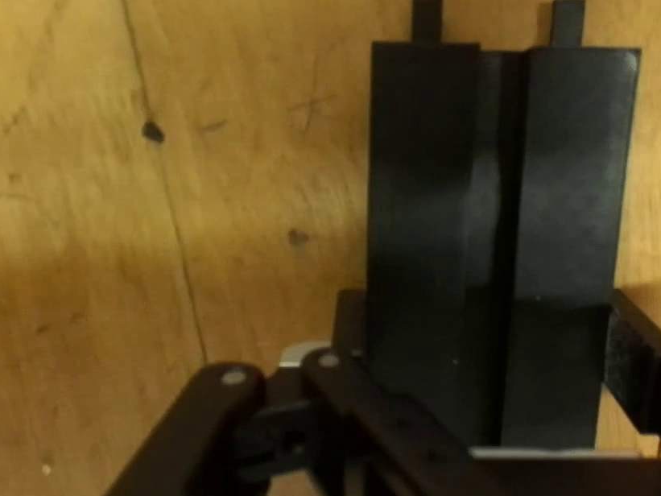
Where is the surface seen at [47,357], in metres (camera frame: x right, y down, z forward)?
(-0.081, 0.032, 0.177)

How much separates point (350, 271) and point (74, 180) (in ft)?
0.260

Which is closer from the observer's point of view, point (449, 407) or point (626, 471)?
point (626, 471)

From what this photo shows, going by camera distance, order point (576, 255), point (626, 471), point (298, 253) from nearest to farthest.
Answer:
point (626, 471) → point (576, 255) → point (298, 253)

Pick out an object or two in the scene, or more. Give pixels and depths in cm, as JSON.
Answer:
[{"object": "grooved black bar", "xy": [422, 190], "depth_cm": 14.0}]

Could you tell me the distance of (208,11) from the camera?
0.509 feet

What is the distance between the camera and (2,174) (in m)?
0.167

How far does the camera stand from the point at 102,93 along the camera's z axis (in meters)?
0.161

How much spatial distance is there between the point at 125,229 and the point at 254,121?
0.154 ft

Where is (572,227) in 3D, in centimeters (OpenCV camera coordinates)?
(6.0, -0.5, 14.2)

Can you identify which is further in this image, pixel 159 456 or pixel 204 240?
pixel 204 240

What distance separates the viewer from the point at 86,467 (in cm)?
18.4

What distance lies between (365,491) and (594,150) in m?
0.093

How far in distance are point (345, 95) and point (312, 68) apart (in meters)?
0.011

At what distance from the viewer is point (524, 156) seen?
0.139m

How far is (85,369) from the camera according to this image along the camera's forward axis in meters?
0.177

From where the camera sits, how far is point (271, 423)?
0.114 meters

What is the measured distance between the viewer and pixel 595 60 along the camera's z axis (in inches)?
5.19
